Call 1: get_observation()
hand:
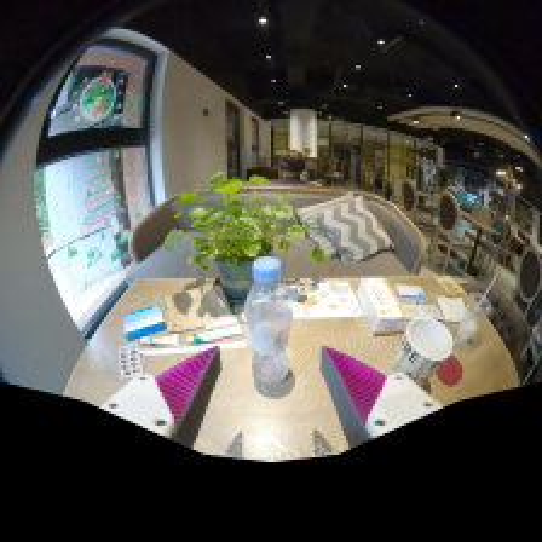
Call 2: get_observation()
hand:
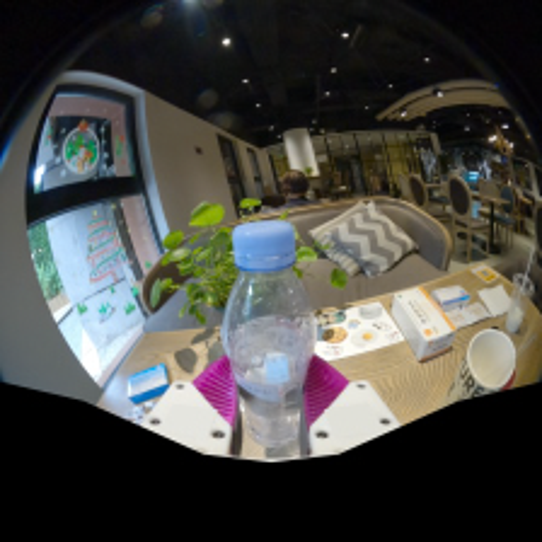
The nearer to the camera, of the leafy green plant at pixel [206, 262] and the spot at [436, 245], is the leafy green plant at pixel [206, 262].
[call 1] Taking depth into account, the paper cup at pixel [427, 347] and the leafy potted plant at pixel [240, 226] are 42.3 cm apart.
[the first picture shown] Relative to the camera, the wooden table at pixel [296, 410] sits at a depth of 27.5 cm.
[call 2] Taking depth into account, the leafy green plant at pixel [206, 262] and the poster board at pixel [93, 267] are 109.3 cm apart.
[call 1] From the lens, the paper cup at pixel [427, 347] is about 25.9 cm away.
